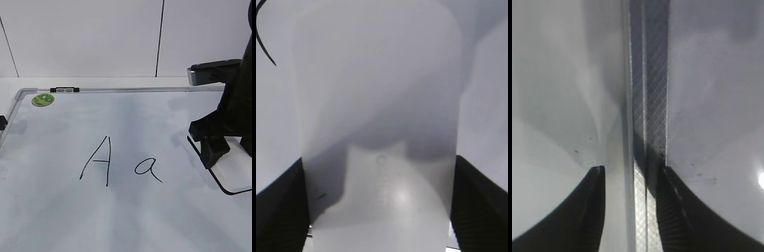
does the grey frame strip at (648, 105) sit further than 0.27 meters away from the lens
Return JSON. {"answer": false}
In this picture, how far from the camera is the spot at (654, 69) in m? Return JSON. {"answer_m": 0.112}
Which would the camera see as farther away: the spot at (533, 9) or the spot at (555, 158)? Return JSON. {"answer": "spot at (555, 158)"}
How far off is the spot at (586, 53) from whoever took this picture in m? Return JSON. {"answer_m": 0.107}
